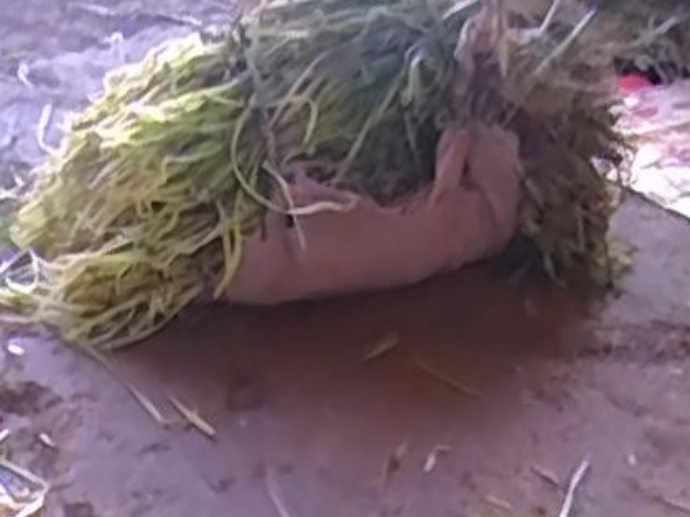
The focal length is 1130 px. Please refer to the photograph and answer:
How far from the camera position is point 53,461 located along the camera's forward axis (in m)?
1.141

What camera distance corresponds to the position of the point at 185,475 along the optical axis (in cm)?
114.7

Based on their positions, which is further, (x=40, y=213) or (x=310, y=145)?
(x=40, y=213)

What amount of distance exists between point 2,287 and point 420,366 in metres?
0.543

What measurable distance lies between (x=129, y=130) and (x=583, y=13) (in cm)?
64.8

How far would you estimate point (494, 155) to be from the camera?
1.471 m

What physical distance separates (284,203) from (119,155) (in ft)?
0.674

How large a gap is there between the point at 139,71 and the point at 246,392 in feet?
1.601

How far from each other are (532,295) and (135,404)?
0.556m

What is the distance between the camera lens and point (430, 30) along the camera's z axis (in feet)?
4.797

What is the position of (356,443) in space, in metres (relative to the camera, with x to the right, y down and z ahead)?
(0.012, 0.197, 1.195)

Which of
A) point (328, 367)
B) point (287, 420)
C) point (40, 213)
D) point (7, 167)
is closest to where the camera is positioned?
point (287, 420)

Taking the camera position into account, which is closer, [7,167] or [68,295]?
[68,295]

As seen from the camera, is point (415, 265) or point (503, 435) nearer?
point (503, 435)

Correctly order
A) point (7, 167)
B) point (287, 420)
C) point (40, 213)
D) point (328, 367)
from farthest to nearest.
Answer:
1. point (7, 167)
2. point (40, 213)
3. point (328, 367)
4. point (287, 420)

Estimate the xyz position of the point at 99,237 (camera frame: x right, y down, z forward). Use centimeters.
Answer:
(-30.7, -2.6, 139.7)

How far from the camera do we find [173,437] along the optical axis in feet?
3.922

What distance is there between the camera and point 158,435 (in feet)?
3.918

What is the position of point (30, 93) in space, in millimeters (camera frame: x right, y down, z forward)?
(-591, -311, 2103)

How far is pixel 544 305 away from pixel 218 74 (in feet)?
1.681

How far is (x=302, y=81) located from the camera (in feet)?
4.568

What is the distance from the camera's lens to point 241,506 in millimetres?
1126

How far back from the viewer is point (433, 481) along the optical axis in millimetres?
1174
